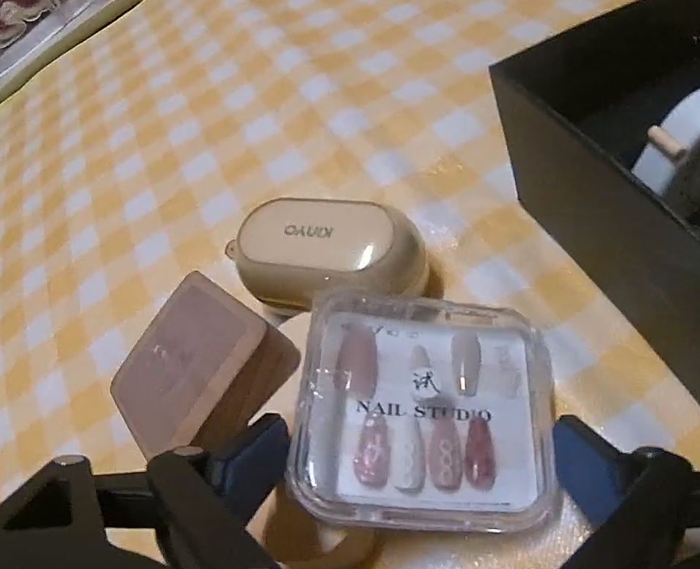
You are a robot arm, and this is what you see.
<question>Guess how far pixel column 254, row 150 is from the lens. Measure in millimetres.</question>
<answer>That's 279mm.</answer>
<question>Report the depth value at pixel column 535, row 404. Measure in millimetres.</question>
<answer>Roughly 158mm.</answer>
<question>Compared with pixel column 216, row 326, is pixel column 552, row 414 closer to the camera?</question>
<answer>yes</answer>
